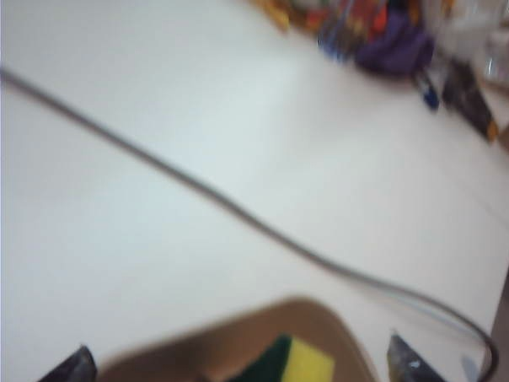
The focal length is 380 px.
So is the sponge left of the fingers, or right of them? Reply in plain English. Measured against the claw, the sponge lies right.
how far do my fingers have to go to hit the box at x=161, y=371, each way
Roughly is fine. Reply in plain English. I can touch the box with my fingertips by moving 58 mm left, 113 mm down and 82 mm forward.
Vertically, in the gripper's view, how far is the sponge from the jaws' center line? Roughly is fine. Reply in plain English. For the arm to point straight at the sponge, its up/down shift in the gripper's own frame is 73 mm down.
Going 40 mm along the direction the fingers point: short of the sponge still? Reply YES or NO. YES
